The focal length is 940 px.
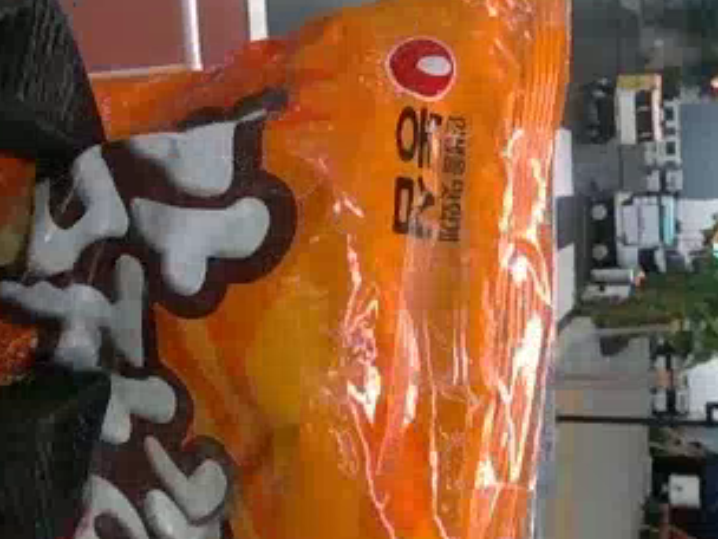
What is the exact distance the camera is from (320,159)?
0.147 m

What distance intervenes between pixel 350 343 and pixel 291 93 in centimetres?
4.3

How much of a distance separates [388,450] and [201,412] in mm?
31

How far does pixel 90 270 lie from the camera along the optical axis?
15.7 cm

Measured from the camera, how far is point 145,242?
0.497ft

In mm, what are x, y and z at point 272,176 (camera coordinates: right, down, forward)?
(-13, -15, 146)

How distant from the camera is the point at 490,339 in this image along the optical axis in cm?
15.8

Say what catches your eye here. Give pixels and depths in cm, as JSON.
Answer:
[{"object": "orange bag", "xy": [367, 343], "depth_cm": 14.5}]

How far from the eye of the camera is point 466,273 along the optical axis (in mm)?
156

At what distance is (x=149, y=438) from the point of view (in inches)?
6.23

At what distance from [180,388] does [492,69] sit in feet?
0.248

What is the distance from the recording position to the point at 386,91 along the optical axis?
15.3 centimetres

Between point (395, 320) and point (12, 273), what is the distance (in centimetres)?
6.8

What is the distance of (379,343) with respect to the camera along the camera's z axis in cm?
14.6

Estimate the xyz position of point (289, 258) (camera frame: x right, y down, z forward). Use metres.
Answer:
(-0.010, -0.002, 0.144)
